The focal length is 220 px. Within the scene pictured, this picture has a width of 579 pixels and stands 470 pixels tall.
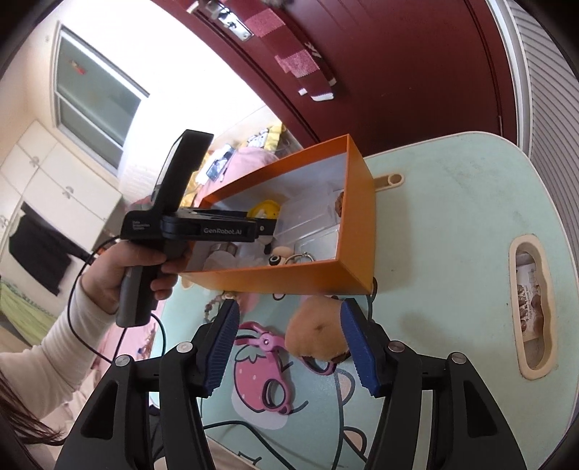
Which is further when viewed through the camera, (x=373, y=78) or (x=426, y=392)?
(x=373, y=78)

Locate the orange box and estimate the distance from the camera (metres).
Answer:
(356,231), 0.157 metres

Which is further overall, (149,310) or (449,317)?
(149,310)

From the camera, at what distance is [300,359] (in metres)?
0.175

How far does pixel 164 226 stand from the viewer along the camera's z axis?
0.533ft

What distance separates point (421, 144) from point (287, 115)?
1.955 feet

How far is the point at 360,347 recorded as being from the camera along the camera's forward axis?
0.081 m

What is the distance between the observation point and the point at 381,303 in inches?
6.33

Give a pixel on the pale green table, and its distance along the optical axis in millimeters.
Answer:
[452,224], 148 millimeters

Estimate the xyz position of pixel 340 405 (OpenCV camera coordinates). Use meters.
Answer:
(0.040, 0.121, 0.135)

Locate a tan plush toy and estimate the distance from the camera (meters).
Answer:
[318,333], 0.147 meters

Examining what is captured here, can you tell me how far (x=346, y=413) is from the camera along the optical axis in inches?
5.06

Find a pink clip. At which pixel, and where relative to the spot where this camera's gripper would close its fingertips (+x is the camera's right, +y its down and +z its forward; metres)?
(264, 340), offset (-0.023, 0.050, 0.061)

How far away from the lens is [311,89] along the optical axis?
1.603 feet

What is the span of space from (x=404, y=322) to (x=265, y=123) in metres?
0.798

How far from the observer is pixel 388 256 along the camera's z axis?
0.577 feet

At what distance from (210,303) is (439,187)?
316mm

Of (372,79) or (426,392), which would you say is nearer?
(426,392)

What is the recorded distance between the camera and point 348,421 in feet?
0.405

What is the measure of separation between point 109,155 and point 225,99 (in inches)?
53.51

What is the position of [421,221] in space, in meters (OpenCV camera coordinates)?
(0.116, -0.021, 0.170)
